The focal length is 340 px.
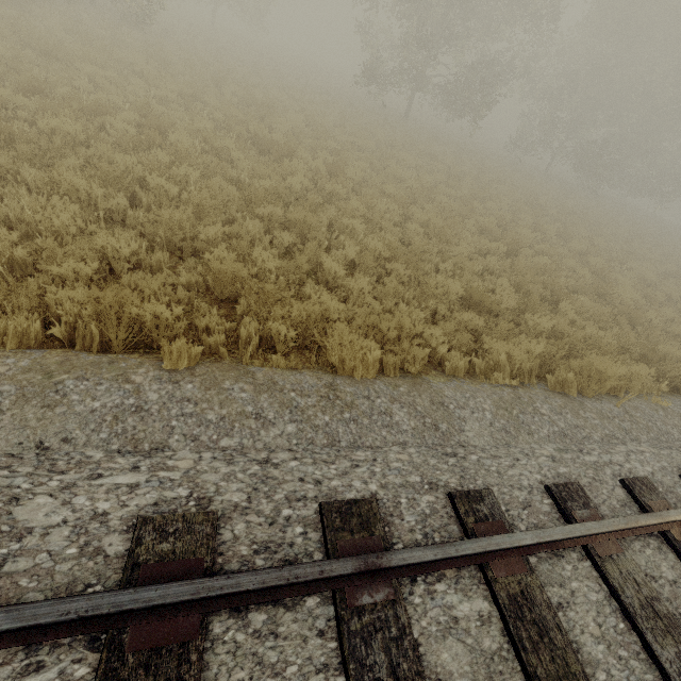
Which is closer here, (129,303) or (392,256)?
(129,303)

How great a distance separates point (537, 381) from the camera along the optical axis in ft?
19.6

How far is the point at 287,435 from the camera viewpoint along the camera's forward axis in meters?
3.17

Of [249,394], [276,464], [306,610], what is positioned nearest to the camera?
[306,610]

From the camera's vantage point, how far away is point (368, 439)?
344 cm

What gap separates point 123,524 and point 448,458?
9.20 feet

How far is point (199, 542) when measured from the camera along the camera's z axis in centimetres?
217

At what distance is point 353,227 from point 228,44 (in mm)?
30451

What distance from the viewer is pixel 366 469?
3.04 m

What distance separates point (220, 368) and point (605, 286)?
11354 millimetres

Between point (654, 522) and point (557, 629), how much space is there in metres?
1.75

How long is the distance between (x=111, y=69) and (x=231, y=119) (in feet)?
13.2

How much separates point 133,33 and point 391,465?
2308 centimetres

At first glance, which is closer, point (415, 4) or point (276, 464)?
point (276, 464)

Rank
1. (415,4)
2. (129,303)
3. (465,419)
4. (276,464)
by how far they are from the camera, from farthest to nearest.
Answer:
1. (415,4)
2. (465,419)
3. (129,303)
4. (276,464)

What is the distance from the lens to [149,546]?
207 cm

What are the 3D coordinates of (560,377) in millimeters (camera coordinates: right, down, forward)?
(3582, 598, 5551)

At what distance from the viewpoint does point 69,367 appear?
9.96 ft

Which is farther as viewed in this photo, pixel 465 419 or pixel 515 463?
pixel 465 419

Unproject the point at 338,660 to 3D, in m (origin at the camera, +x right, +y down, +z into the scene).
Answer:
(-0.01, 1.89, 2.01)

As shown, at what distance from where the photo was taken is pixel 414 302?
21.4ft
